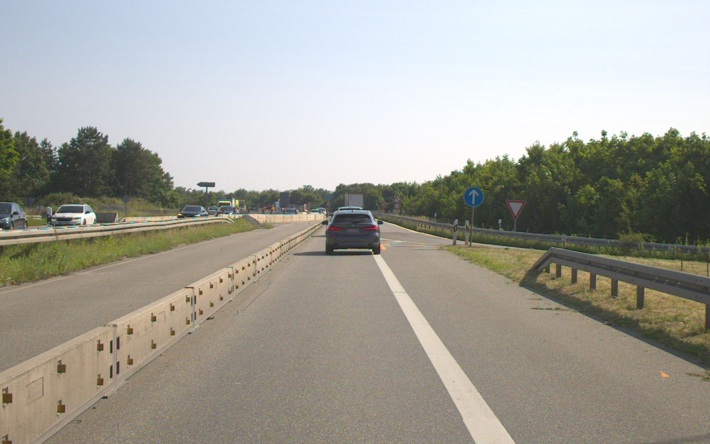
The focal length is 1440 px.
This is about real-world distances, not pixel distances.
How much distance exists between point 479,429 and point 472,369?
371cm

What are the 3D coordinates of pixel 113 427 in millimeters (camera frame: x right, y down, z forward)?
(-1625, 1375, 9698)

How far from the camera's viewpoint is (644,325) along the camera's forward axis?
1825cm

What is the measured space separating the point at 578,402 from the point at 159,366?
14.1ft

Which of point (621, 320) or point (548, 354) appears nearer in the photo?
point (548, 354)

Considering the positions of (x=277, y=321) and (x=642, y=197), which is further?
(x=642, y=197)

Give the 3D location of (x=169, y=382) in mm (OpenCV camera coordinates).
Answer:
(-1592, 1364, 12325)

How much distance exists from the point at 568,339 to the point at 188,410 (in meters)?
7.05

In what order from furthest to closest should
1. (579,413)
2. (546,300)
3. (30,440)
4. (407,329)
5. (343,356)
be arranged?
1. (546,300)
2. (407,329)
3. (343,356)
4. (579,413)
5. (30,440)

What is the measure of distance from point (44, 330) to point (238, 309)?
3.92 m

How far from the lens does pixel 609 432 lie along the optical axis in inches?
386

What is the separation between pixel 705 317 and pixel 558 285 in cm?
765

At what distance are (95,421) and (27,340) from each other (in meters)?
6.47

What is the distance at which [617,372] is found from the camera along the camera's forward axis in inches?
528

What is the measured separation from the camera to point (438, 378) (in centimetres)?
1280

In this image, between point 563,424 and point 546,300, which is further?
point 546,300

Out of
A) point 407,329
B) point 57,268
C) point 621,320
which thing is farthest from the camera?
point 57,268

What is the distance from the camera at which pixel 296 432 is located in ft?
31.4

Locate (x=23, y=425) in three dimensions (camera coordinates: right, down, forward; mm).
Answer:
(-1863, 1136, 8084)

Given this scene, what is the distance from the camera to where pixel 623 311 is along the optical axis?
20.4 m

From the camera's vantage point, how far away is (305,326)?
18.3 metres

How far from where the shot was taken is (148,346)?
13.0 m

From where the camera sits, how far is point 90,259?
1408 inches
